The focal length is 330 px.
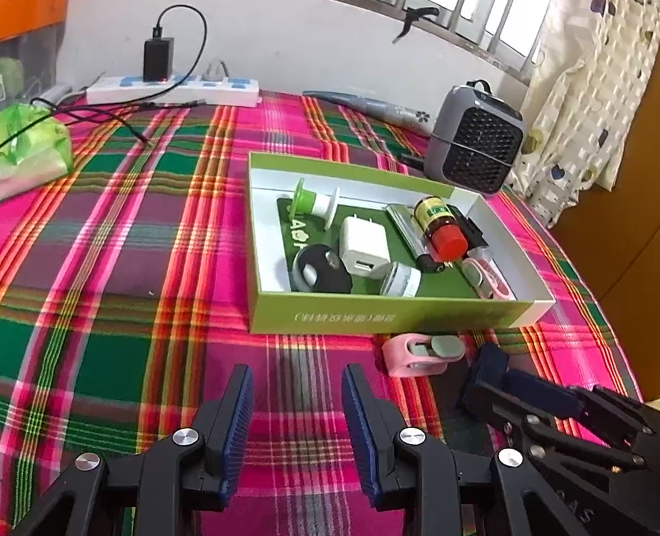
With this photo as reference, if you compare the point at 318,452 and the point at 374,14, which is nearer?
the point at 318,452

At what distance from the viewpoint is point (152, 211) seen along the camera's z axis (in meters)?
0.21

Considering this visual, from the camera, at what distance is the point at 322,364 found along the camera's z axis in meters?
0.17

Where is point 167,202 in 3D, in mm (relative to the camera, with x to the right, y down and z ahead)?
(-122, -52, 227)

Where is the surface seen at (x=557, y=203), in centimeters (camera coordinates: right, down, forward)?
(73.2, -21.4, 86.8)

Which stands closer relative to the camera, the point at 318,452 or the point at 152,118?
the point at 318,452

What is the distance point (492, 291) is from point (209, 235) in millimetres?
215

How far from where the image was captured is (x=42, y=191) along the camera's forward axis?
0.20 m

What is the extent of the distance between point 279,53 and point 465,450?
0.67 metres

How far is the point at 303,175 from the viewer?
26.8 cm

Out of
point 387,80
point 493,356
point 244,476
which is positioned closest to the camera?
point 244,476

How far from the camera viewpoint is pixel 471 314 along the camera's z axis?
203 millimetres

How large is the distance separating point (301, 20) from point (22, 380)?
677 mm

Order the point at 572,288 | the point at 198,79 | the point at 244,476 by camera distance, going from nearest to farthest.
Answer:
the point at 244,476 < the point at 572,288 < the point at 198,79

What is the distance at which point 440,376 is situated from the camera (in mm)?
189

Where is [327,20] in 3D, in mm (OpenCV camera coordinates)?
(9, -485, 517)

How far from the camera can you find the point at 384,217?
0.29m

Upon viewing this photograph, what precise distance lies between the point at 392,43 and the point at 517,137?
0.41 metres

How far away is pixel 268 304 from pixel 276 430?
6.0 centimetres

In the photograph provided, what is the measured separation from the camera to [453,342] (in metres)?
0.18

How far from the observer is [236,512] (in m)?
0.11

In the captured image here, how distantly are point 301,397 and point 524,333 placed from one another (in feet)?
0.65

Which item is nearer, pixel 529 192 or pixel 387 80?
pixel 387 80
